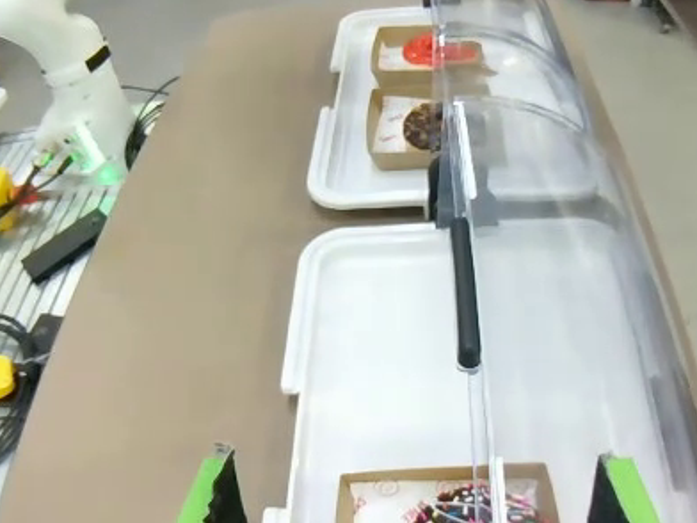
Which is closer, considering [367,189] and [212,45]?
[367,189]

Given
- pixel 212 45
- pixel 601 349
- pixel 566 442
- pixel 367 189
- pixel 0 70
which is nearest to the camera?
pixel 566 442

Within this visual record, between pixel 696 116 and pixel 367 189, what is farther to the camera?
pixel 696 116

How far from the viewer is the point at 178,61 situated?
292.2 cm

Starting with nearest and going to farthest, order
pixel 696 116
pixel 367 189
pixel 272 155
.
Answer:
pixel 367 189, pixel 272 155, pixel 696 116

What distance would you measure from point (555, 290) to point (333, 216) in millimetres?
241

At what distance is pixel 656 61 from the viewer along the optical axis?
245.8 cm

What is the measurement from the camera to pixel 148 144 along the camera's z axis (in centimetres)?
81.8

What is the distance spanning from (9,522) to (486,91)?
52.7cm

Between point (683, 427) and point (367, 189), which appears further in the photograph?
point (367, 189)

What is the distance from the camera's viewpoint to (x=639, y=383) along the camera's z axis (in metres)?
0.47

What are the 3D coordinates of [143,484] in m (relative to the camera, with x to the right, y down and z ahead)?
(-0.167, 0.177, 0.479)

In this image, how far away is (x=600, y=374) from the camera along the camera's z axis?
48.4 cm

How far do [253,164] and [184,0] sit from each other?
3.21 metres

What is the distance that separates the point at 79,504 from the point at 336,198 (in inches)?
14.87

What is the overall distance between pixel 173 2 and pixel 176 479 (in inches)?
141.78

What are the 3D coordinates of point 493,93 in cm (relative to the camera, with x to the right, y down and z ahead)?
(11.0, -13.0, 47.6)

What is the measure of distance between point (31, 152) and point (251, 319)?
2.661ft

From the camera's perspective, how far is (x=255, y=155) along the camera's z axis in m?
0.76

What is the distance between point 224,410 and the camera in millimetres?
520

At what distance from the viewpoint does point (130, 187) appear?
75.9 centimetres

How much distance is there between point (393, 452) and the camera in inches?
18.31

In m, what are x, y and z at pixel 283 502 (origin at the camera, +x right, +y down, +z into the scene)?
(-0.050, 0.179, 0.455)
